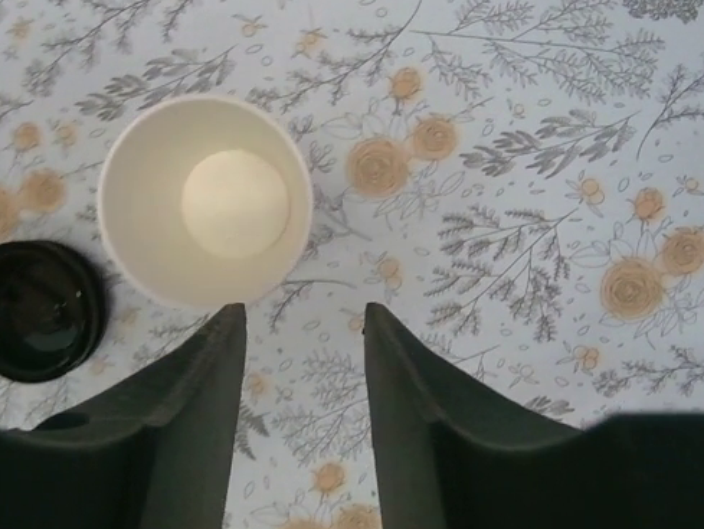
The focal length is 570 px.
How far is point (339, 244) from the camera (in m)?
0.37
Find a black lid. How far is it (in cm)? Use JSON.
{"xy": [30, 296], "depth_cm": 36.9}
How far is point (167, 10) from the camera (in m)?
0.37
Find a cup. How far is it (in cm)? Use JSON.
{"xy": [153, 159], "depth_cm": 25.6}
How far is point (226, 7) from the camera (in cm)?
36.4
